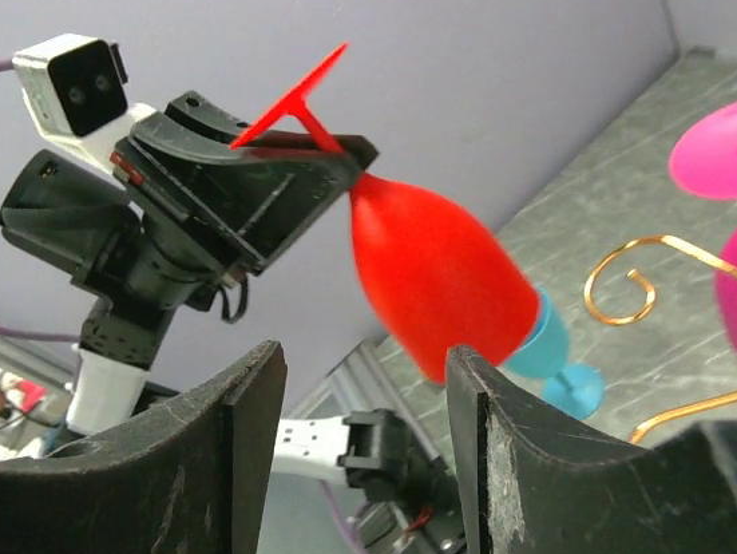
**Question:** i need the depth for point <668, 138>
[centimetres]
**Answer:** about 75.6 centimetres

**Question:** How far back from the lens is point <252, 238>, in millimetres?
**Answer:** about 285 millimetres

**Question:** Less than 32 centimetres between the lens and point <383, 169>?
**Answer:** no

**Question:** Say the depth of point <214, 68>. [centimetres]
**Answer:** about 63.7 centimetres

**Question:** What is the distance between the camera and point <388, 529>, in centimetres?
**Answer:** about 64.5 centimetres

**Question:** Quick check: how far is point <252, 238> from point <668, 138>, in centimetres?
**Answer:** about 71.3 centimetres

